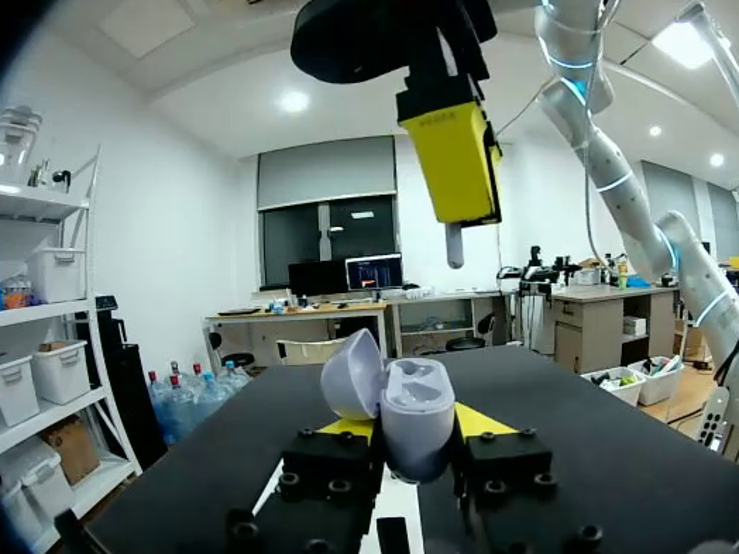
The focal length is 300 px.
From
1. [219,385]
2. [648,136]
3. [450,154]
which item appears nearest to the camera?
[450,154]

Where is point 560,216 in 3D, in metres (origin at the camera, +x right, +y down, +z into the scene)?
(2.001, -0.684, 2.645)

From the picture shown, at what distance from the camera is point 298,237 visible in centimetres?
319.5

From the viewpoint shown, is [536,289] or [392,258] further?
[392,258]

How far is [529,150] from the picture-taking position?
2716 mm

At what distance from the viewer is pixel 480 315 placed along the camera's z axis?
2.55 m

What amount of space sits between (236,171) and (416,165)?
205.6 centimetres

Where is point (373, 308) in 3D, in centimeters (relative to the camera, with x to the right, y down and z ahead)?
(2.5, 23.2, 223.0)

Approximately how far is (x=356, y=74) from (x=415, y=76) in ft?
0.28

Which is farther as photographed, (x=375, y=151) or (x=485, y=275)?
(x=375, y=151)

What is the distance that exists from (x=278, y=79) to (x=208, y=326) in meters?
2.15

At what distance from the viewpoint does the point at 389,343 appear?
257.0cm

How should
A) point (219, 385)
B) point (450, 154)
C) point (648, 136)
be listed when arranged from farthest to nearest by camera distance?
1. point (648, 136)
2. point (219, 385)
3. point (450, 154)

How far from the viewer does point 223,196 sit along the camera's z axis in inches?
112.03

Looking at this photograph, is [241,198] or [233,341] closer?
[233,341]

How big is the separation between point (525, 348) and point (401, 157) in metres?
2.70

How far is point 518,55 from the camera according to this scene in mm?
1472

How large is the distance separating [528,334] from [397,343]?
1.18 metres

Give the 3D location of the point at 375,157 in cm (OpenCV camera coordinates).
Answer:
(3.6, -127.6, 299.3)

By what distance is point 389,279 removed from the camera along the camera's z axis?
2715 mm

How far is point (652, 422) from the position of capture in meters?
0.21

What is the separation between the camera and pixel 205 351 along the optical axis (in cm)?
233.5

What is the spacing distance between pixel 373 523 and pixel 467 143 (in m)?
0.27
